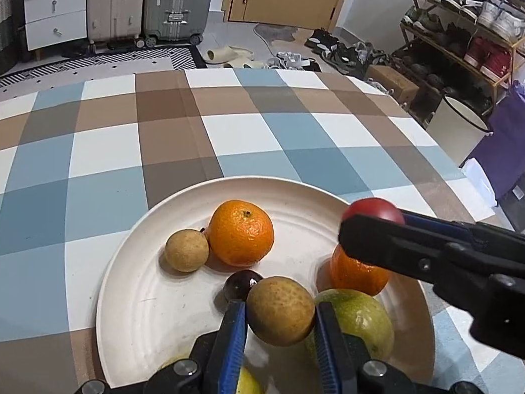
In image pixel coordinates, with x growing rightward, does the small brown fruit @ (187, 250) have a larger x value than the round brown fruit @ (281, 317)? no
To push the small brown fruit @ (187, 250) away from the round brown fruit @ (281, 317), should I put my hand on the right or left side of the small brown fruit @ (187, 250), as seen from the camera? right
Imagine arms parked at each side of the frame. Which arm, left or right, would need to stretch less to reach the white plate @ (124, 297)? left
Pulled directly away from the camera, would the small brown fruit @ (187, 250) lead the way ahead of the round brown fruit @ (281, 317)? yes
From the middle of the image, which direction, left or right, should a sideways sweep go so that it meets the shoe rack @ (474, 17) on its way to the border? right
